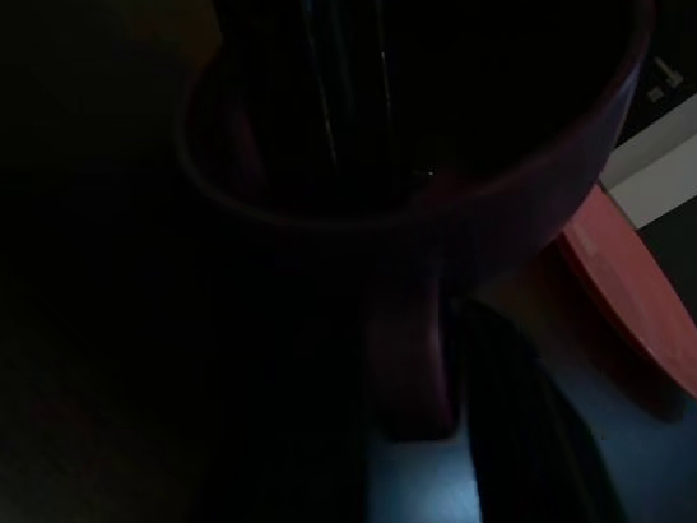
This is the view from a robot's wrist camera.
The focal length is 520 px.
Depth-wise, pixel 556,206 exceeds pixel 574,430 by 20 mm.
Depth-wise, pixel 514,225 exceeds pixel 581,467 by 21 mm.
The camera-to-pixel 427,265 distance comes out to 84 mm.
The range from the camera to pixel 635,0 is 101 mm.
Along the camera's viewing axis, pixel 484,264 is 90 mm out.
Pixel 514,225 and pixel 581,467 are 38 mm apart.
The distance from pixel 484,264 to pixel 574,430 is 31 mm.
